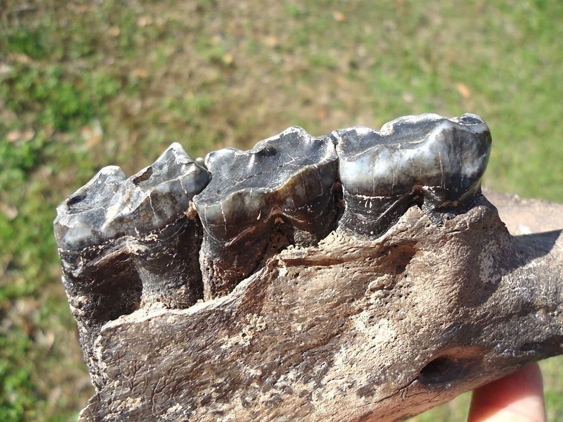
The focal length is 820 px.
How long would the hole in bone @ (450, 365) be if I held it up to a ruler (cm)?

about 1.2 cm

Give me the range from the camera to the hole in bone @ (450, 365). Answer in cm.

about 14.6 cm

